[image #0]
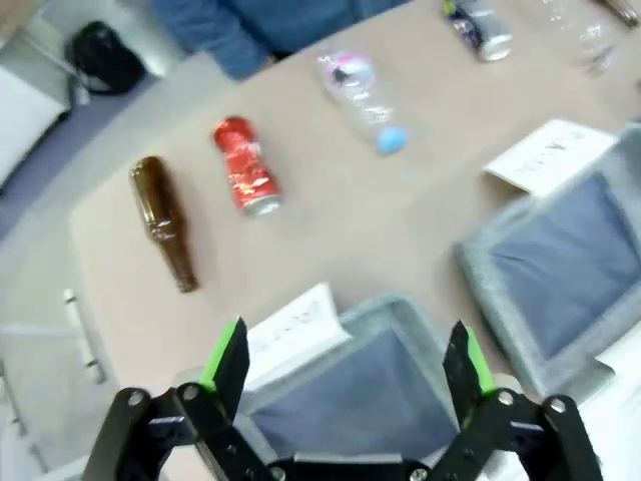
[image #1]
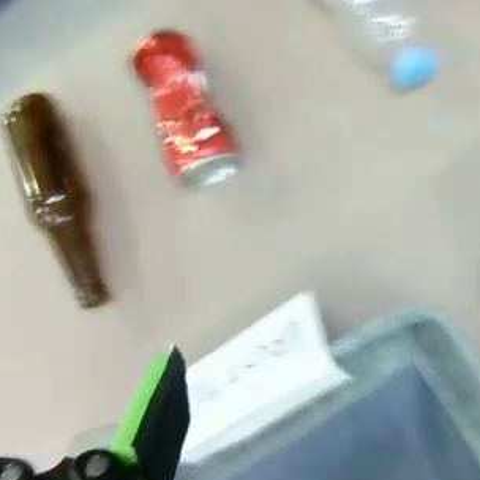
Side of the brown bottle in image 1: left.
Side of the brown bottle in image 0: left.
